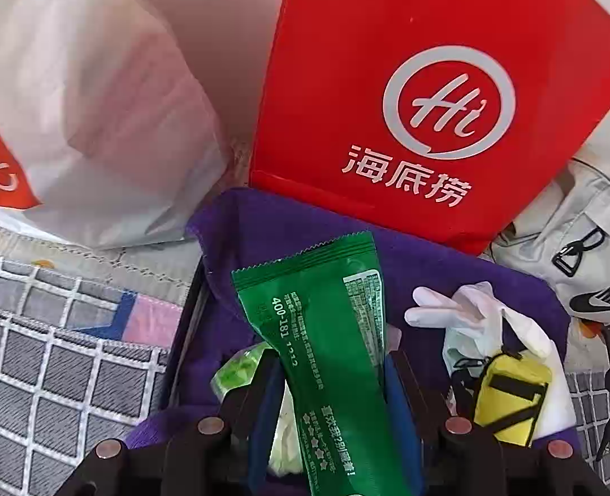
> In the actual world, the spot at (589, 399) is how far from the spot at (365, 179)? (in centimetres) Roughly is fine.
36 cm.
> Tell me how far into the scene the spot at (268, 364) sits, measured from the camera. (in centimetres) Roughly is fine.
11 cm.
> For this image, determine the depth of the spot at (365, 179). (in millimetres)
249 mm.
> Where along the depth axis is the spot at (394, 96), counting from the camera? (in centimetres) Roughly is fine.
19 cm.
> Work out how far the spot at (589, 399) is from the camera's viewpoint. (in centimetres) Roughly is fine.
27 cm.
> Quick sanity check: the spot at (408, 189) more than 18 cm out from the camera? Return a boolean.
True
